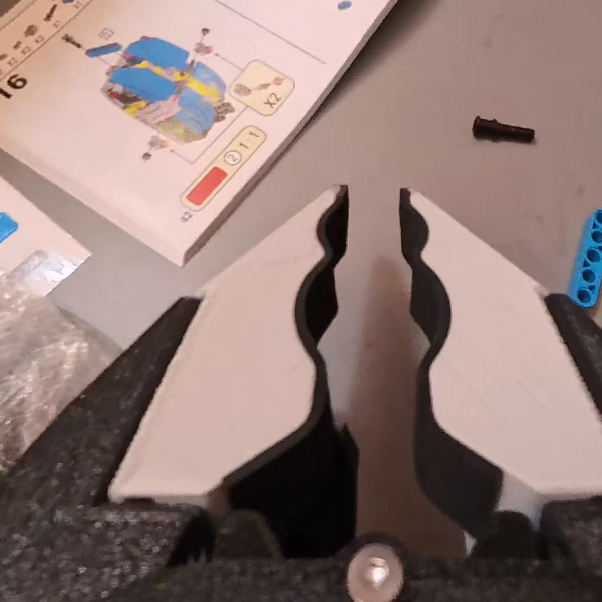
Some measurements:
Q1. Estimate the camera's range to the short black pin at 503,128.
A1. 18.3 cm.

Q2. Please compute the straight-line distance between the point at 478,122 and the small blue beam at 590,257.
A2. 6.6 cm.

Q3. Estimate how far from the lens the small blue beam at 590,257 is.
A3. 16.8 cm.

Q4. Depth of the point at 392,221 from the viewer?
A4. 18.2 cm.

Q5. The point at 249,412 vs the point at 353,396, which is nearer the lens?
A5. The point at 249,412.

Q6. Can you see whether the point at 478,122 or the point at 203,418 is farther from the camera?
A6. The point at 478,122.

Q7. How far would I have to move to get from the short black pin at 503,128 to the point at 392,221 in a straight line?
A7. 5.8 cm.

